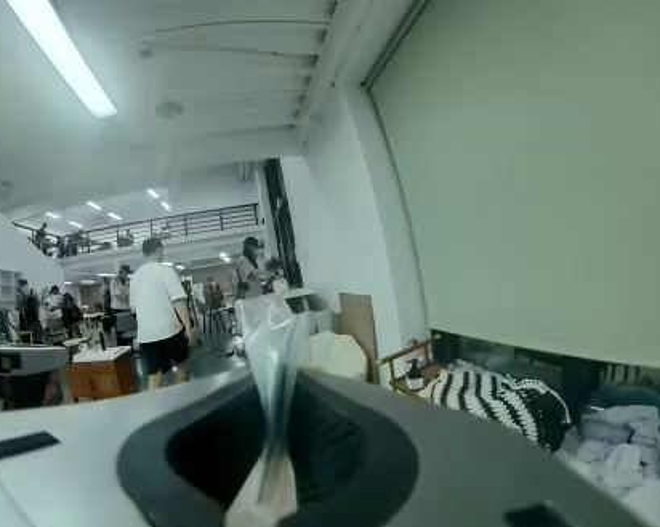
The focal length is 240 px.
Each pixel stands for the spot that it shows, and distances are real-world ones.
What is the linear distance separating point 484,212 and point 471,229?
12.1cm

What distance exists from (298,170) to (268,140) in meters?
0.652

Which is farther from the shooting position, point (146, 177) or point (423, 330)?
point (146, 177)

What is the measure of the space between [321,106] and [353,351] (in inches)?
87.39

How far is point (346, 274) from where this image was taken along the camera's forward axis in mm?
2308

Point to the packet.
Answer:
[269,351]

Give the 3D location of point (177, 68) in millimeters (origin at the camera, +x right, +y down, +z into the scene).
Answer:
(-1063, -1463, 1239)

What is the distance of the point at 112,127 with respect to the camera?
150.2 centimetres

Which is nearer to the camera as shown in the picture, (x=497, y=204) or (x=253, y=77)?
(x=497, y=204)

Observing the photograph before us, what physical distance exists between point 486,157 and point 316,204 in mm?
1930

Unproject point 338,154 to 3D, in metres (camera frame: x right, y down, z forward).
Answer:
(0.096, -0.917, 1.956)

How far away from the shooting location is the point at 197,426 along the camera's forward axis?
58 mm

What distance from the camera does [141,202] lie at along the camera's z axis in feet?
12.213

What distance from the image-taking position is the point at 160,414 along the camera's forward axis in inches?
2.28

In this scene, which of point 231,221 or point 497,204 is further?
point 231,221

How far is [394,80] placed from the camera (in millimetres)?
1386

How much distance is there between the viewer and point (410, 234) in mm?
1666

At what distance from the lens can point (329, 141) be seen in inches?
81.03
